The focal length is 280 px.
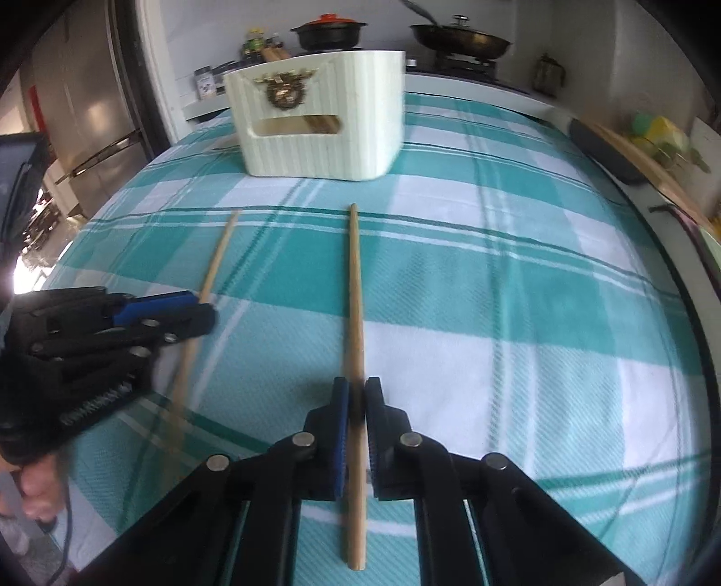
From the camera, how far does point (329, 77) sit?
0.517 feet

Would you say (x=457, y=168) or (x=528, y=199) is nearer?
(x=528, y=199)

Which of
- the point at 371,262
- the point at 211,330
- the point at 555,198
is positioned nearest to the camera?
the point at 211,330

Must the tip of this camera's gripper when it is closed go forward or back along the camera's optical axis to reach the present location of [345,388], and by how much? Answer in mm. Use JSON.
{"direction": "back", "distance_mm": 20}

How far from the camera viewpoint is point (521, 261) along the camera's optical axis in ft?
0.563

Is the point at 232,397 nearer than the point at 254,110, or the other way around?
the point at 232,397

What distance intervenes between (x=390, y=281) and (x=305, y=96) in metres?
0.171

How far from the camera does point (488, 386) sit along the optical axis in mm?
124

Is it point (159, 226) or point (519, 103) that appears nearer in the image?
point (159, 226)

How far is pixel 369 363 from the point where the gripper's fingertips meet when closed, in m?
0.014

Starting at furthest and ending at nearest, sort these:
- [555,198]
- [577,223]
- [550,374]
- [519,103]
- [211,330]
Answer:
[519,103] > [555,198] > [577,223] > [211,330] > [550,374]

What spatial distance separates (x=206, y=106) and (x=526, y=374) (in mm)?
930

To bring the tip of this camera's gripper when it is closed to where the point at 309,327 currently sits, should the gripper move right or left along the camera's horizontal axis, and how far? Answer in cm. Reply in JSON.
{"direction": "left", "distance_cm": 2.6}

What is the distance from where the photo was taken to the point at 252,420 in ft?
0.394

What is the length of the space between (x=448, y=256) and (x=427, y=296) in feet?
0.128

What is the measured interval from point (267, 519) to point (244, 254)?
17.9 cm

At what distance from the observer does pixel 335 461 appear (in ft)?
0.230

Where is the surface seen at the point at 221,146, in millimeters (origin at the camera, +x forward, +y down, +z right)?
(355, -270, -219)

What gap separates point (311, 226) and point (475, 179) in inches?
6.84

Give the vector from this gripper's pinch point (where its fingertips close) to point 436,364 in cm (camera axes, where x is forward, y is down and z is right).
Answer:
(0.4, -1.0, 4.0)

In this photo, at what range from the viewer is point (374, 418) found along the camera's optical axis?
0.293 feet

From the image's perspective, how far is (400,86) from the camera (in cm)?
20.9

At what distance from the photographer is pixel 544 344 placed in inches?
5.26

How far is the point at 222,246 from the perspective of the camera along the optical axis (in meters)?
0.196

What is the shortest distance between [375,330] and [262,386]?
0.066 metres

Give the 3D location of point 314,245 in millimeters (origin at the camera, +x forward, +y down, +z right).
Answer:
(188, -46, -29)

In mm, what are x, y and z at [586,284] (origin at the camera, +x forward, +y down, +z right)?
(156, -21, 175)
